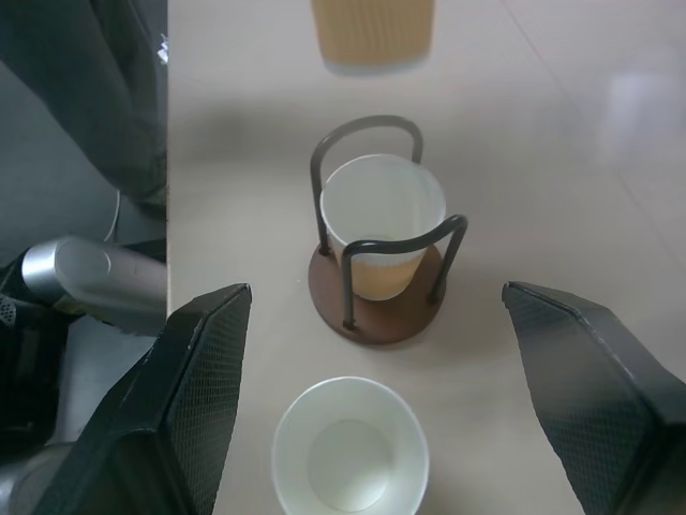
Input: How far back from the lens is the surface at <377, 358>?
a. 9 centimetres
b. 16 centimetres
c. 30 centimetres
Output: c
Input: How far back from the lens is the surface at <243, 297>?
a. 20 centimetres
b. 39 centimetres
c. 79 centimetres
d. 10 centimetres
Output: d
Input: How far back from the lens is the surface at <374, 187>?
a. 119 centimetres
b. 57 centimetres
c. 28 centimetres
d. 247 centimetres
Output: c
